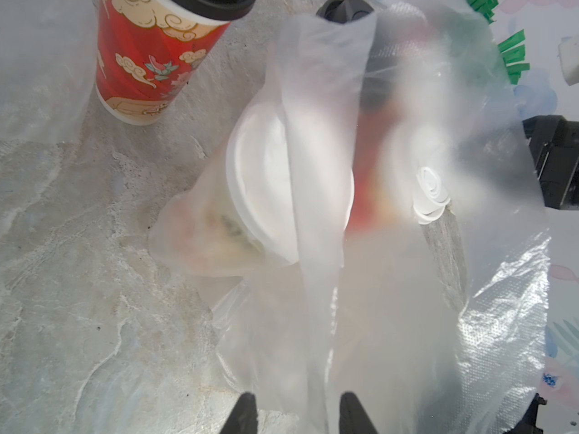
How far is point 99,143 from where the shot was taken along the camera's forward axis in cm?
28.2

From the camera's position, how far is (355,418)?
7.7 centimetres

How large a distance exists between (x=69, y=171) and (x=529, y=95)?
78.7 cm

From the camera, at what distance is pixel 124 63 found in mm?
229

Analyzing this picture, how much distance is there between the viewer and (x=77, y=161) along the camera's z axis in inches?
10.58

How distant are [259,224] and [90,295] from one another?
0.593 feet

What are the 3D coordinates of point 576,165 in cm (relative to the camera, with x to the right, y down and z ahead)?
(23.1, -3.9, 23.6)

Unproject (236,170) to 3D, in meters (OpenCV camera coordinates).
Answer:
(-0.027, -0.022, 0.159)

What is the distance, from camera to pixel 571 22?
1.831 ft

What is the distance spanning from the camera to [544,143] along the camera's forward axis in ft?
0.800

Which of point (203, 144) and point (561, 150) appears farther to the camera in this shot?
point (203, 144)

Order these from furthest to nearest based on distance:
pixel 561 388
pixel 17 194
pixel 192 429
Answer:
1. pixel 561 388
2. pixel 192 429
3. pixel 17 194

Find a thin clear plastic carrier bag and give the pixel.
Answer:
[486, 331]

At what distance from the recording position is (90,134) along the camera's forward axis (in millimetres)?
279

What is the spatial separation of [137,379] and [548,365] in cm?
78.9

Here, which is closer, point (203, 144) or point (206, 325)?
point (206, 325)

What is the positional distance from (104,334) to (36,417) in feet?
0.204

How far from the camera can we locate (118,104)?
0.277 meters
